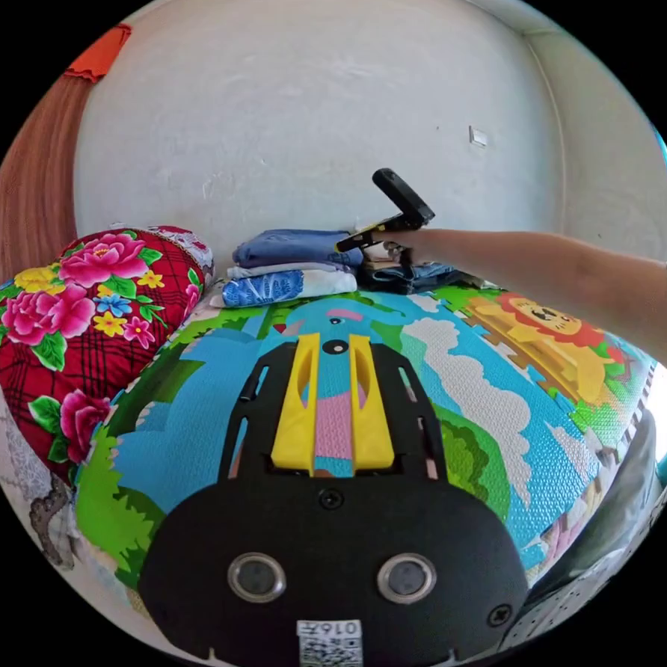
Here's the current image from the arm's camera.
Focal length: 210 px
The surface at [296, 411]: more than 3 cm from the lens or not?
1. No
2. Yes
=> 2
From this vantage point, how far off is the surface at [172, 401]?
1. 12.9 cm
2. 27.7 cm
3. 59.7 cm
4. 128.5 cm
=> 2
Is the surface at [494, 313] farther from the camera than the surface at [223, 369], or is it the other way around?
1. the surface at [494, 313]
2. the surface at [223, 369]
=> 1
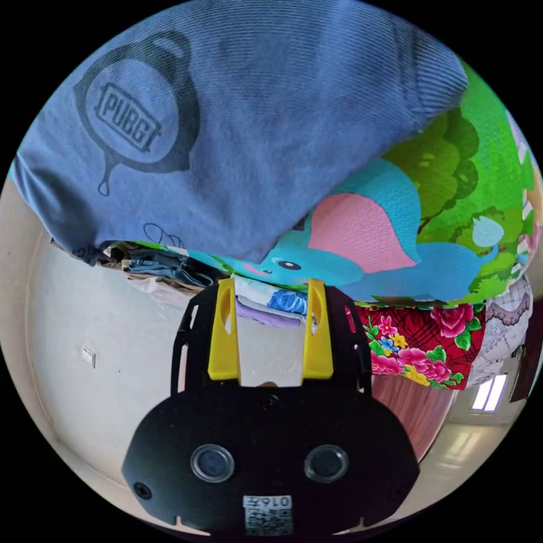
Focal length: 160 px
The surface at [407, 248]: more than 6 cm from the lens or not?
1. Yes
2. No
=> 1
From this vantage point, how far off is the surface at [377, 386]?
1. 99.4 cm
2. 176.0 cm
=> 1
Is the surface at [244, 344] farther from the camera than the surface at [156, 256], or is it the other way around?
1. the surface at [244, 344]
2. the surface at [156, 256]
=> 1
